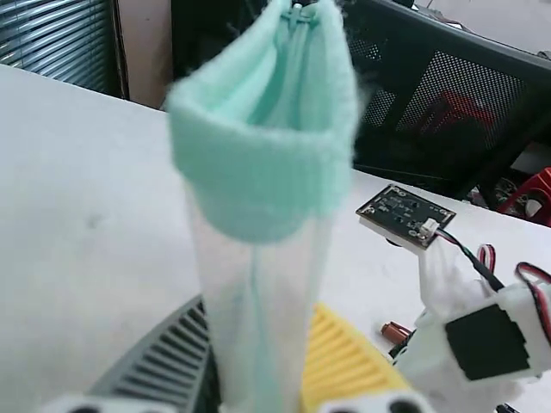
### What's the camera depth reading for the spot at column 365, row 288?
34.9 cm.

### Could you estimate how far the spot at column 21, row 285 is from the camera?
27.4 cm.

### Of the two, the spot at column 37, row 134 and the spot at column 361, row 179, which one is farther back?
The spot at column 361, row 179.

### What depth does the camera see the spot at column 497, row 81 at?
49.0 cm.

### How far does the camera sit from the spot at column 182, row 254?
32.8 cm.

